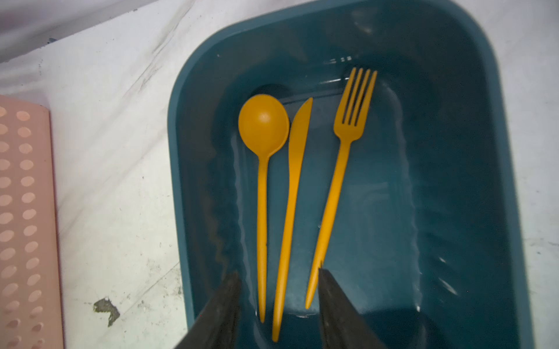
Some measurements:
Input: If the gripper is at the image centre, which way, left or right, must it move in the image to get away from the dark blue bin seen at <453, 151>?
Output: Left
Input: If a wipe transition reveals the image starting from the left edge, is the gripper revealed after or before the fork seen at <341, 169>?
Output: Before
Input: After a vertical cut through the gripper's center, which piece, left or right, should I keep to get rid of the fork seen at <341, 169>?
Output: Left
Input: Suppose a sheet of paper hides the photo's left half. Would most of the dark blue bin seen at <453, 151> be hidden?
Output: No
